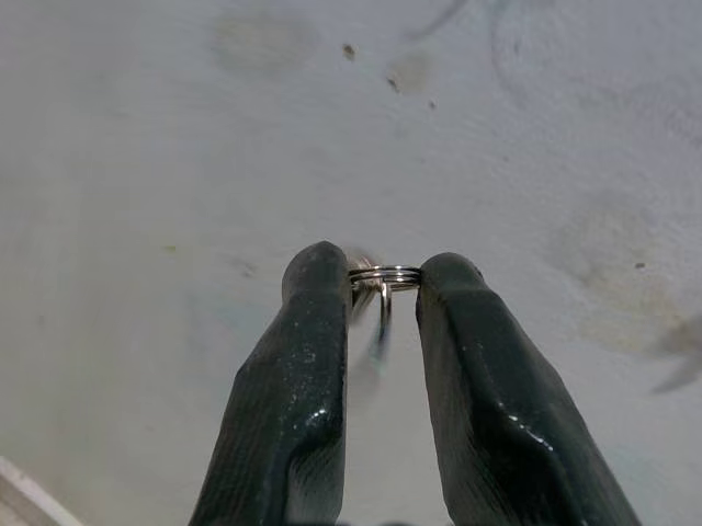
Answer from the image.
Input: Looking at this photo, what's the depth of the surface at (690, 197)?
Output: 21.6 cm
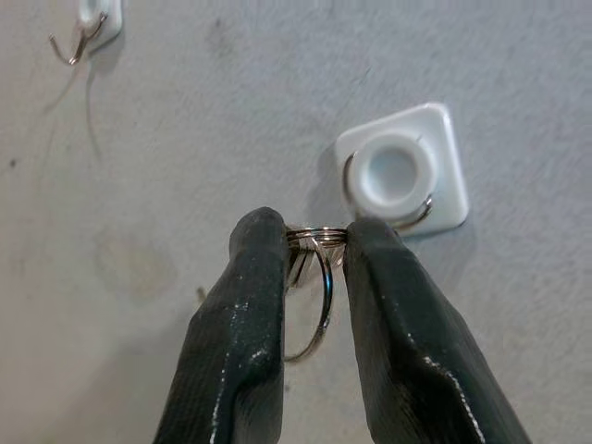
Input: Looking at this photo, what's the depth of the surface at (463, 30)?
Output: 12.2 cm
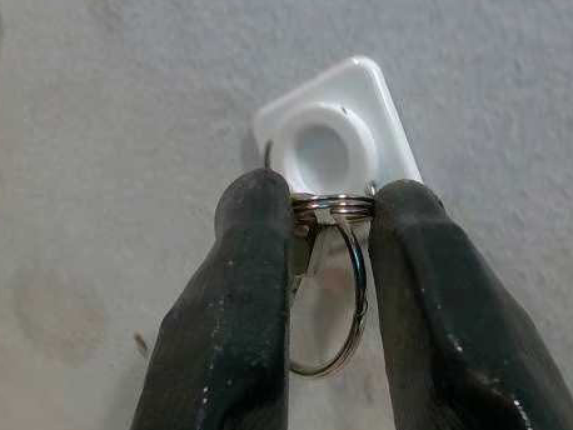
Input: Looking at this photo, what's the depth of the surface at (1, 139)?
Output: 23.0 cm
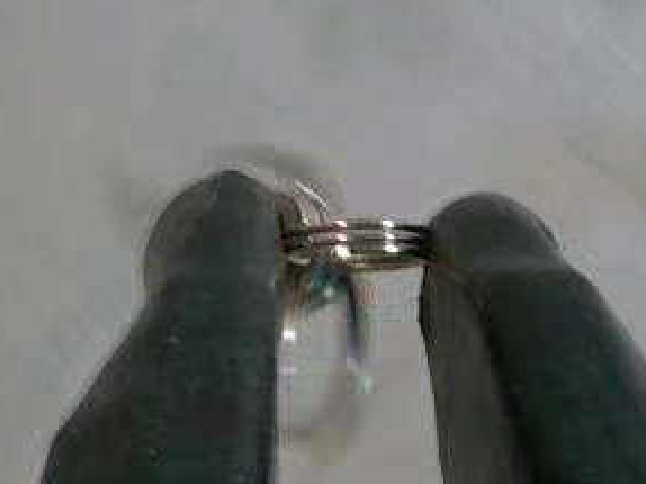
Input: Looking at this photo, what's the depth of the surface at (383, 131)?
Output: 39.0 cm
